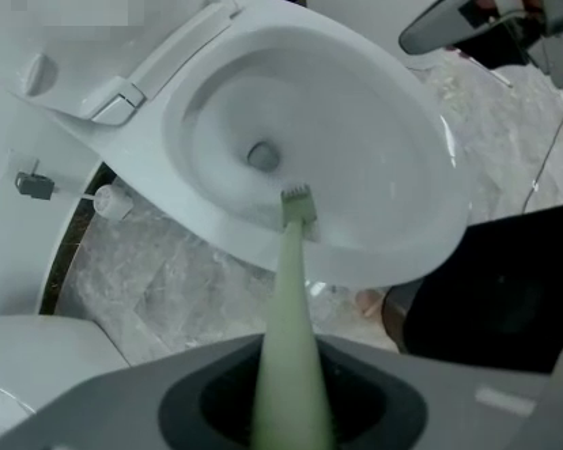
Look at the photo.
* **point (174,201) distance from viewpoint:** 22.0 cm
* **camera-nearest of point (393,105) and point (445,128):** point (445,128)
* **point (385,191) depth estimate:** 29.2 cm
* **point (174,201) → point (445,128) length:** 34.1 cm
